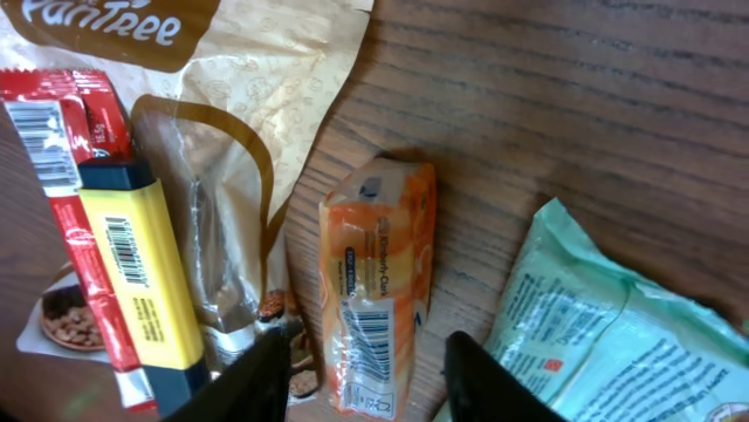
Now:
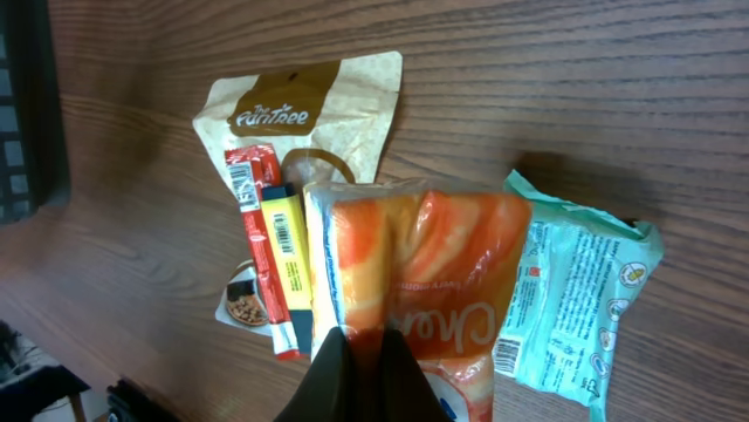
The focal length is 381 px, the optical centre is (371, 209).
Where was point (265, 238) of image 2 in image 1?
[95, 247]
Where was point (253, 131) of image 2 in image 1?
[62, 40]
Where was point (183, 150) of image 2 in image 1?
out of view
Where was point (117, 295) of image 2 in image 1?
out of view
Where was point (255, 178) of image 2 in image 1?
[73, 136]
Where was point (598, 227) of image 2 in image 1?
[694, 338]
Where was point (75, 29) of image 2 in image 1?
out of view
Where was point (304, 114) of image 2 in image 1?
[174, 24]
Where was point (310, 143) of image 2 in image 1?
[181, 91]
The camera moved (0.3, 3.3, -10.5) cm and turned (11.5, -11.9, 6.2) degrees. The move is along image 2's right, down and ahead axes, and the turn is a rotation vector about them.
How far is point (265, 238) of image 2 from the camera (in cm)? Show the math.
Match in image 1: (95, 247)
Lens distortion: small
With the camera's turn undone = (95, 247) rotated by (-11.5, 11.9, -6.2) degrees = (201, 342)
Disparity in y = 342 - 238 = 104 px
Pixels from centre = 342 - 209 = 133 px
Depth = (focal length × move down - pixels from centre × move ahead) / disparity = (381 × 3.3 - 133 × (-10.5)) / 104 = (1257.3 - (-1396.5)) / 104 = 2653.8 / 104 = 25.5 cm
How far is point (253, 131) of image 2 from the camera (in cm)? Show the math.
Match in image 1: (62, 40)
Lens distortion: small
With the camera's turn undone = (62, 40) rotated by (-11.5, 11.9, -6.2) degrees = (178, 164)
Disparity in x = 178 - 253 = -75 px
Pixels from centre = 178 - 371 = -193 px
Depth = (focal length × move right - pixels from centre × move ahead) / disparity = (381 × 0.3 - (-193) × (-10.5)) / (-75) = (114.3 - 2026.5) / (-75) = -1912.2 / (-75) = 25.5 cm
